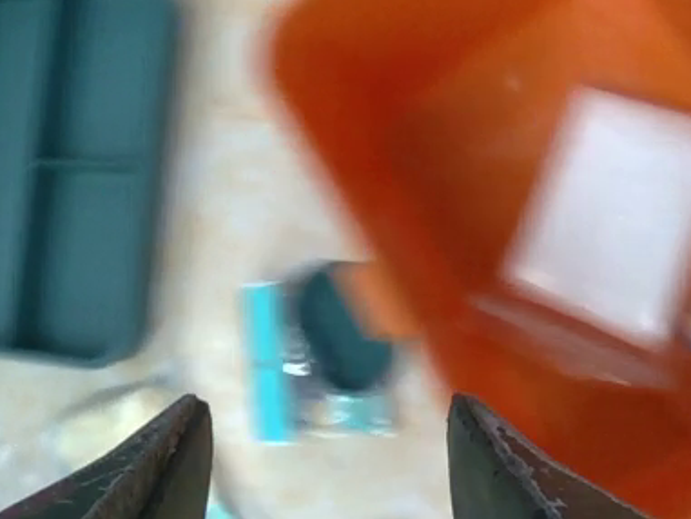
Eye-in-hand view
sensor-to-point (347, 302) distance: 0.27 m
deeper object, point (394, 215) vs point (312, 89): point (394, 215)
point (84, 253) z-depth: 0.44 m
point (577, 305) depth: 0.33 m
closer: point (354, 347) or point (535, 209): point (354, 347)
